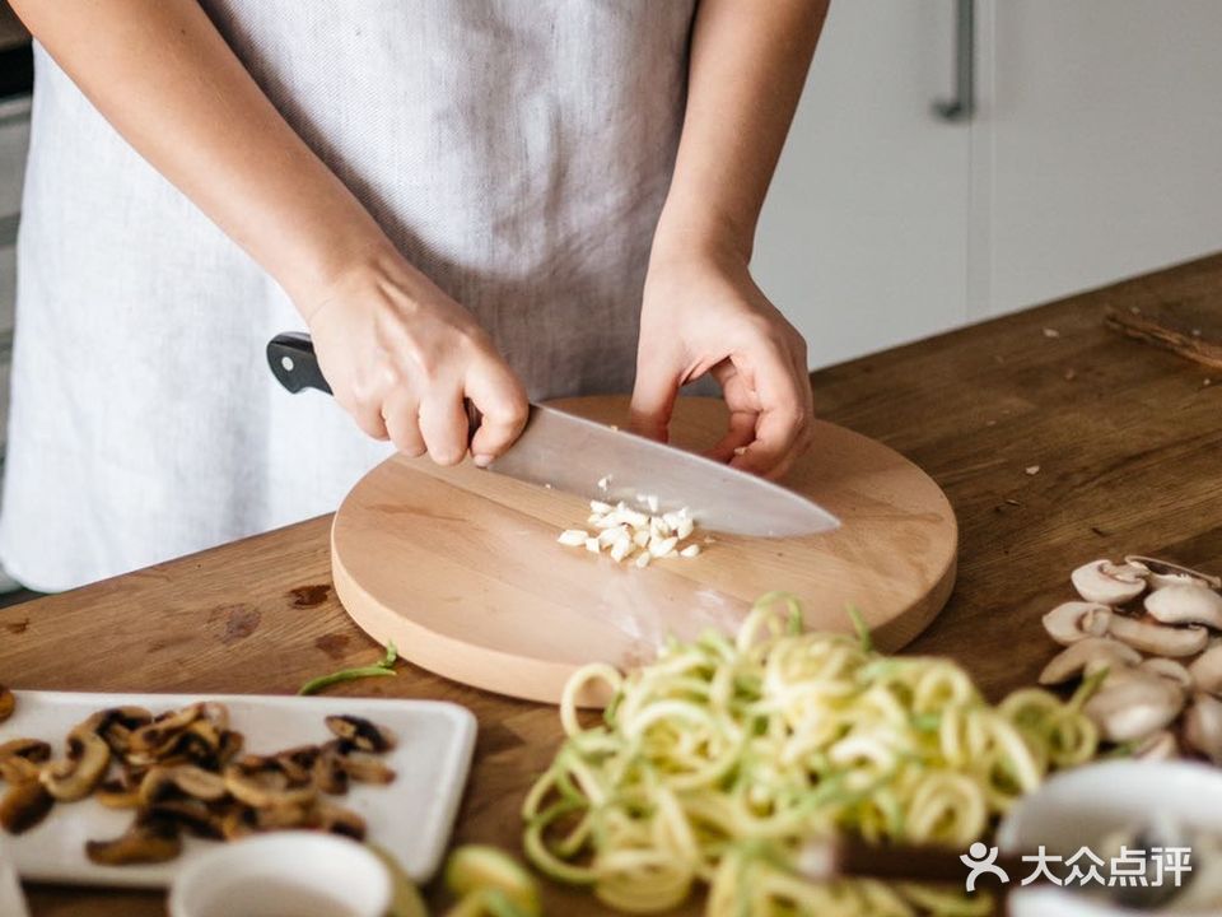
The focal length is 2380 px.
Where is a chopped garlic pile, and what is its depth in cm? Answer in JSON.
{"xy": [634, 531], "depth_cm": 130.2}
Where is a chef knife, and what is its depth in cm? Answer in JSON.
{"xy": [614, 465], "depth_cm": 130.3}
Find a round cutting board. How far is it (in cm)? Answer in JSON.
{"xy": [606, 610], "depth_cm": 122.8}
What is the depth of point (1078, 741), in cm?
108.6
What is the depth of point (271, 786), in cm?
109.2
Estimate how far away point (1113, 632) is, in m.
1.205
